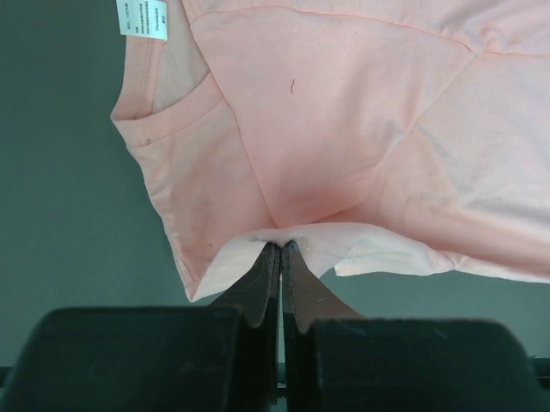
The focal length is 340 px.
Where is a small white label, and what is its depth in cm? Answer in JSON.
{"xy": [142, 17], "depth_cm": 23.7}
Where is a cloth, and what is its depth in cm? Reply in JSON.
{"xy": [371, 132], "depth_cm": 27.7}
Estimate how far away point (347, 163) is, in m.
0.28
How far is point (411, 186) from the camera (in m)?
0.30
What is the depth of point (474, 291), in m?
0.33
